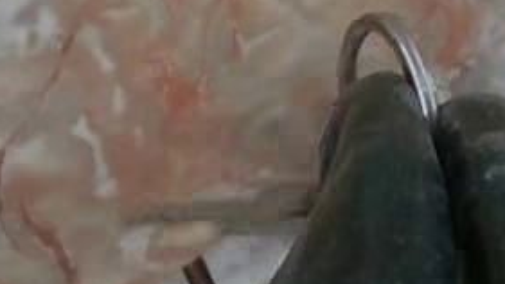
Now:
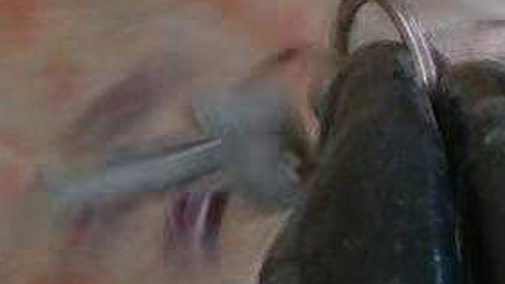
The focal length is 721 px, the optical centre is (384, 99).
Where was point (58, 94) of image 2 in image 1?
out of view
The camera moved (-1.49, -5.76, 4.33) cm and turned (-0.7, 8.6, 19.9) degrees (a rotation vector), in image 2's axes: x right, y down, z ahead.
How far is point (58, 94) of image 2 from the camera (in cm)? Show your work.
Match in image 1: out of view, so can't triangulate
Depth ≈ 35.7 cm
